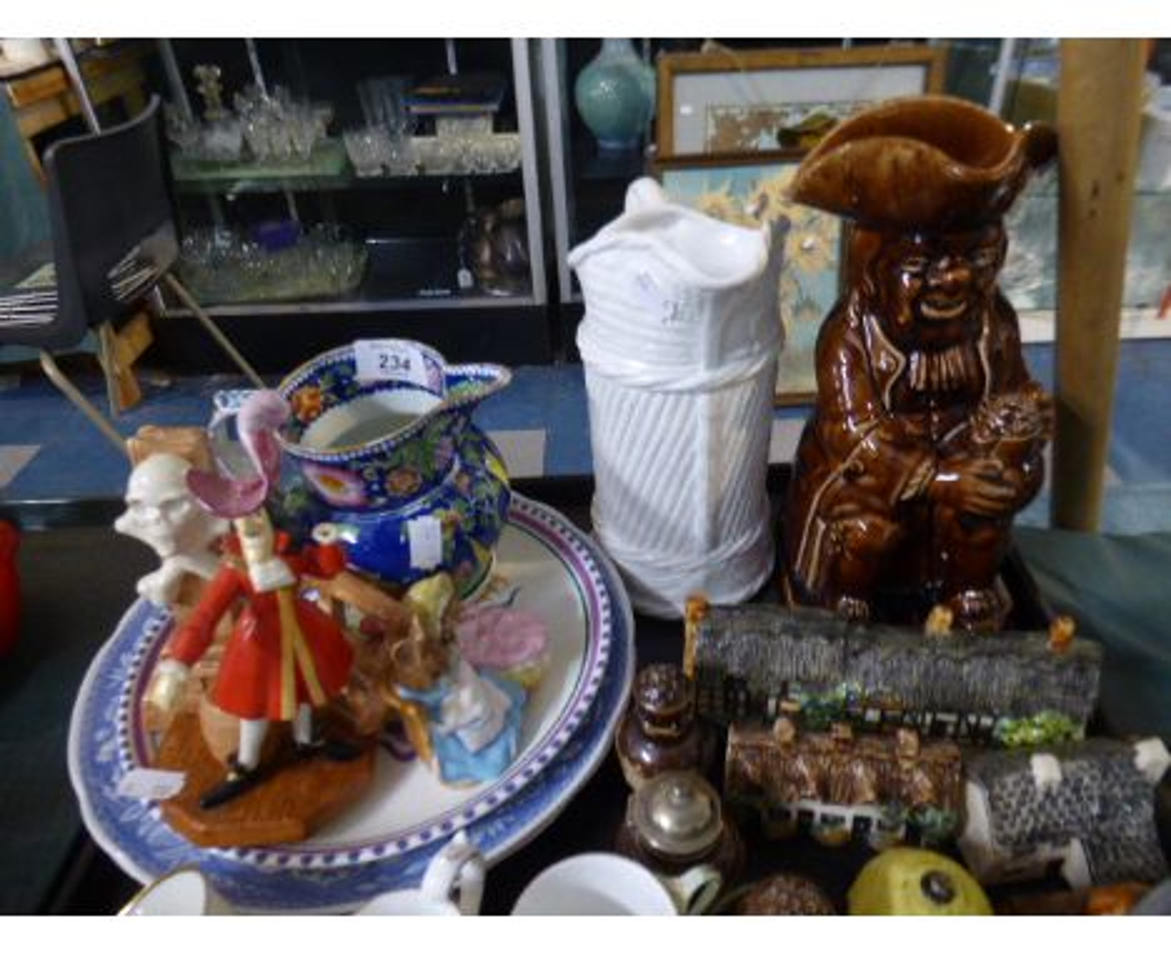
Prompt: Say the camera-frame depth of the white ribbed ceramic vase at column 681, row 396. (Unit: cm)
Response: 75.1 cm

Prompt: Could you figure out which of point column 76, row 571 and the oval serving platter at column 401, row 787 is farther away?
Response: point column 76, row 571

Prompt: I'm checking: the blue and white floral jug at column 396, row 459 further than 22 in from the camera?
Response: yes

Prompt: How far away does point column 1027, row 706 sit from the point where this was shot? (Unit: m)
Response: 0.698 m

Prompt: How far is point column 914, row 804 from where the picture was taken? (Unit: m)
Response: 0.670 m

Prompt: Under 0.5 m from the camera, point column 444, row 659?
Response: no

